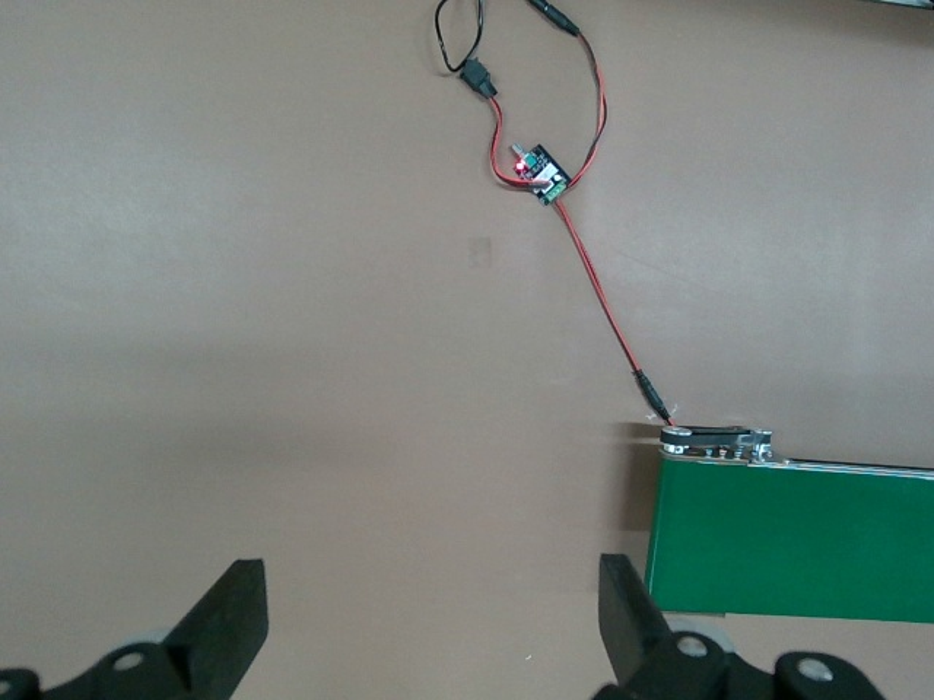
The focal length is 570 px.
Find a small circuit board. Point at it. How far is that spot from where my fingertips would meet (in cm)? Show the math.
Where the fingertips would meet: pixel (436, 570), depth ≈ 16.4 cm
Small circuit board: pixel (536, 164), depth ≈ 54.2 cm
Forward = object depth - fingertip depth = 54.2 - 16.4 = 37.8 cm
Right of the fingertips ≈ 7.2 cm
Down from the fingertips ≈ -24.7 cm
Straight-line distance = sqrt(forward^2 + right^2 + down^2) = sqrt(37.8^2 + 7.2^2 + (-24.7)^2) = 45.7 cm
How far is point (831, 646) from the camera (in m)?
0.64
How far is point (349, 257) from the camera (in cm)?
55.1
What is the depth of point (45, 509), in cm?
56.3
